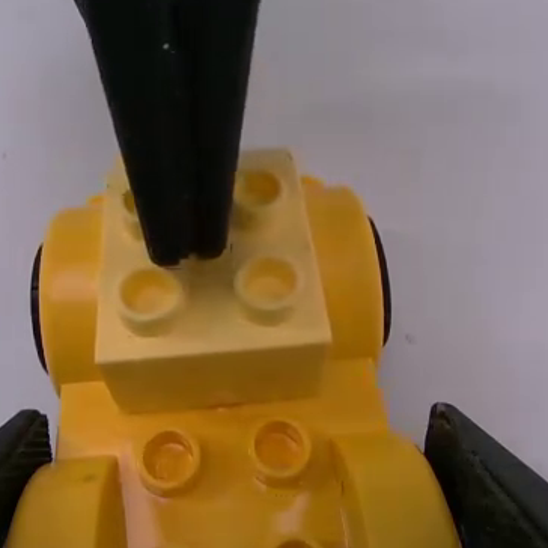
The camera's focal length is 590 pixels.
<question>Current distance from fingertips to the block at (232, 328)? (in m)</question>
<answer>~0.029 m.</answer>
